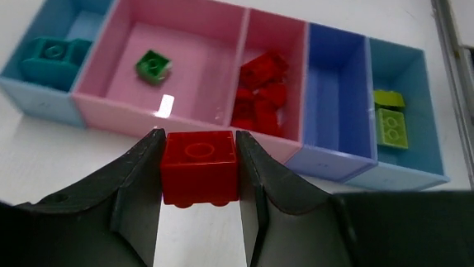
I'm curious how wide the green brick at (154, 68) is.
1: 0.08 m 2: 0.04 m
2
